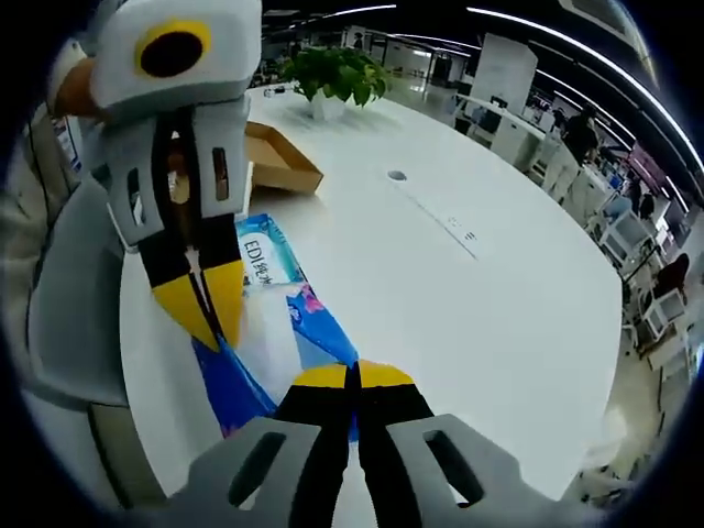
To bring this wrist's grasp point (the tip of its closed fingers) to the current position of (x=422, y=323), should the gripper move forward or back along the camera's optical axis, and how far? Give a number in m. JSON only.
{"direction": "forward", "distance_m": 0.144}

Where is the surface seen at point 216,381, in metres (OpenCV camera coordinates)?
(-0.070, 0.062, 0.091)

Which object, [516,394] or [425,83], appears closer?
[516,394]

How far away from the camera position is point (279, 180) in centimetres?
32.9

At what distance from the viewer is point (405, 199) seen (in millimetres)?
430

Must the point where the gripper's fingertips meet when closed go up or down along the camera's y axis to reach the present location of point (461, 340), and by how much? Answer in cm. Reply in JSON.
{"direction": "down", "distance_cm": 4.7}

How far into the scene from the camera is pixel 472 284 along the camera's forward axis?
1.038 ft

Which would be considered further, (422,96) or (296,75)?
(422,96)

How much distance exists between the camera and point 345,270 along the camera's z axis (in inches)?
12.30

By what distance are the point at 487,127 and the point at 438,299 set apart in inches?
172.63

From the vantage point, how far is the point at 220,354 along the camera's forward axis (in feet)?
0.318

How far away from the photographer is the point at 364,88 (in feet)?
1.906

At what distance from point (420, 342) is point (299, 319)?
188 millimetres

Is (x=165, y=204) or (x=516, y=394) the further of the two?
(x=516, y=394)

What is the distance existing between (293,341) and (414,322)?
0.196m

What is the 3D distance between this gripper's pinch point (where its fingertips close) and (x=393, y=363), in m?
0.129

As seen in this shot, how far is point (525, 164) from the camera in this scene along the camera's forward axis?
224.2 centimetres

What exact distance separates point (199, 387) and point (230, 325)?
0.181 metres

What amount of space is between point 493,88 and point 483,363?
5.640 m

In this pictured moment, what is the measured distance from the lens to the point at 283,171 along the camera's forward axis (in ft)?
1.036

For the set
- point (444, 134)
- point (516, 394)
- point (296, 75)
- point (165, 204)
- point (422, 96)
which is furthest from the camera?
point (422, 96)

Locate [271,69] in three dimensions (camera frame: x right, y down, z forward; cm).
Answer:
(-201.0, -465.5, 398.5)

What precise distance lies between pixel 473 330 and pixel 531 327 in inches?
4.76

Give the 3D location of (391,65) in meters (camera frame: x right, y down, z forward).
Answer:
(1.050, -5.411, 4.706)

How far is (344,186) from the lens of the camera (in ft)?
1.437

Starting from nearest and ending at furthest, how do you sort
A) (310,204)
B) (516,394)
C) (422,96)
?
(516,394) < (310,204) < (422,96)

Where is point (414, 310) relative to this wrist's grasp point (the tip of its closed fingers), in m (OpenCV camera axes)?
(0.066, 0.009, 0.155)
